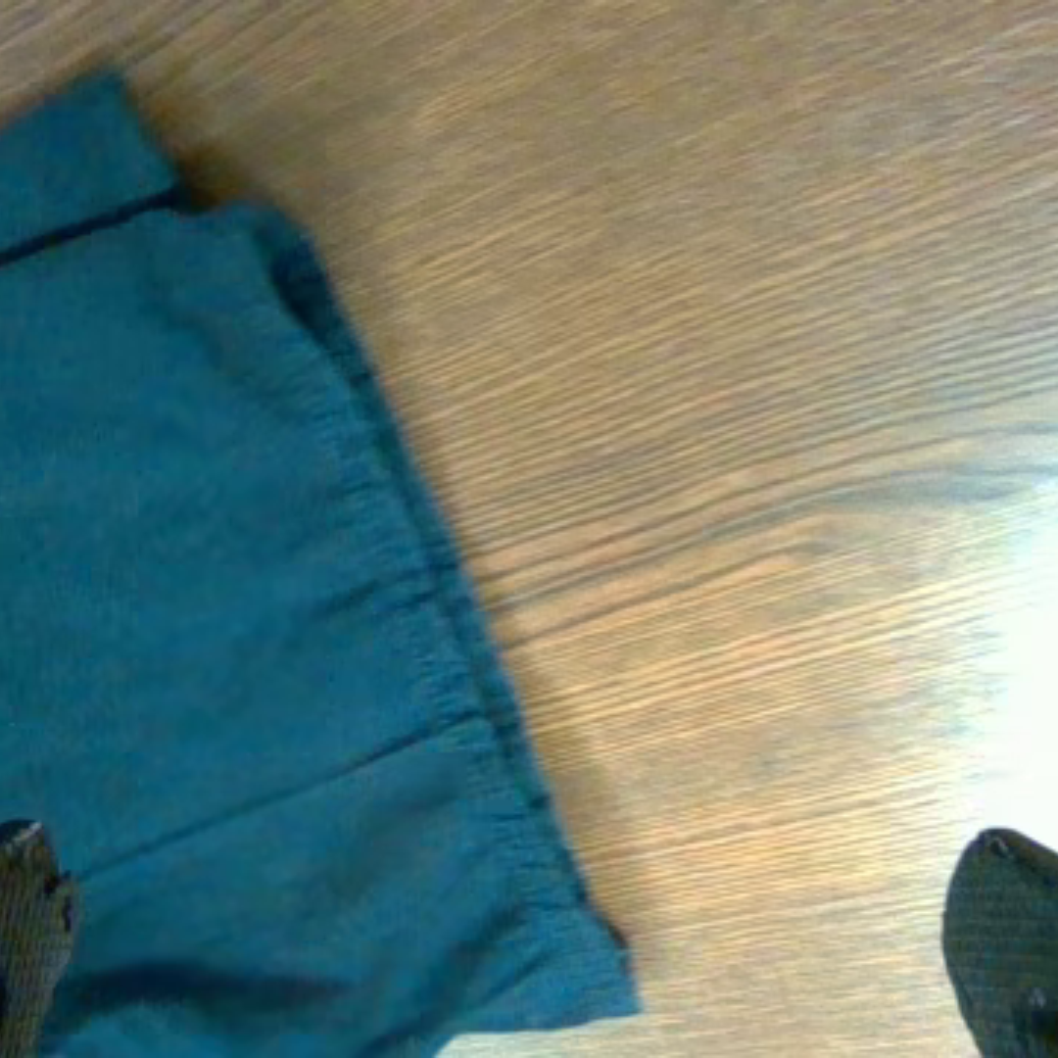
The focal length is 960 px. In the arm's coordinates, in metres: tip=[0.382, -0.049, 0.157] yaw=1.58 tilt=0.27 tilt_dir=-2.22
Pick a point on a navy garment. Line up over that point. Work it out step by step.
Navy garment: at (16, 556)
Where the gripper would land: (645, 498)
Offset right in the image ≈ -0.195 m
Offset up in the image ≈ -0.031 m
Image right, in the arm's axes = (cos(yaw), sin(yaw)) = (cos(1.58), sin(1.58)) = (-0.009, 1.000)
Image up, in the arm's axes = (-sin(yaw), cos(yaw)) = (-1.000, -0.009)
Move = offset right * image right + offset up * image up = -0.195 * (-0.009, 1.000) + (-0.031) * (-1.000, -0.009) = (0.033, -0.195) m
Target = tip + move = (0.382, -0.049) + (0.033, -0.195) = (0.415, -0.244) m
Length of the move = sqrt(0.033^2 + (-0.195)^2) = 0.198 m
Lined up already (within 0.02 m)? 0.198 >= 0.02, so no
